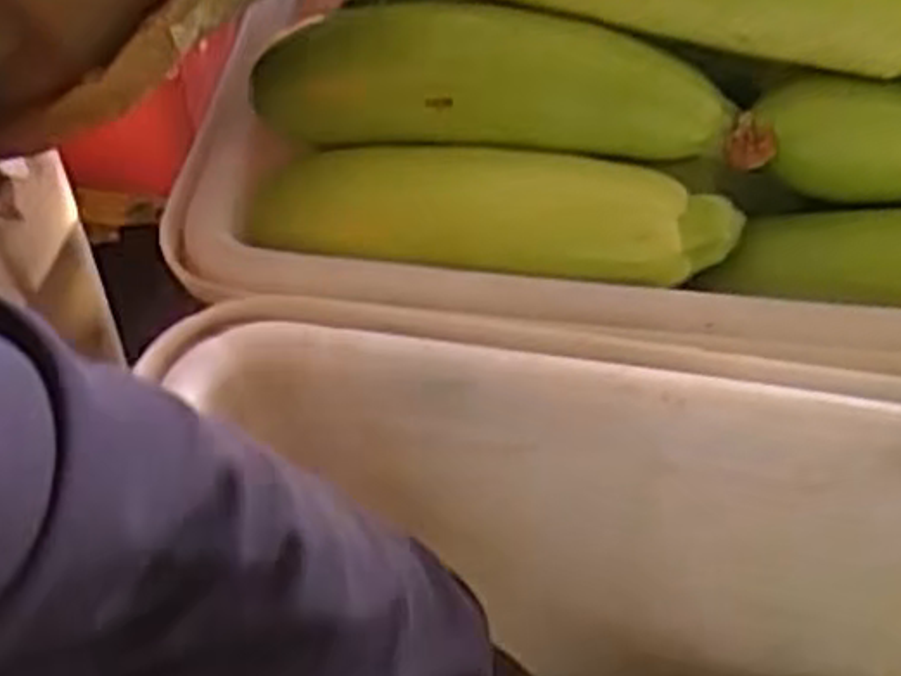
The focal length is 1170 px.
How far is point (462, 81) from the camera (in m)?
0.489
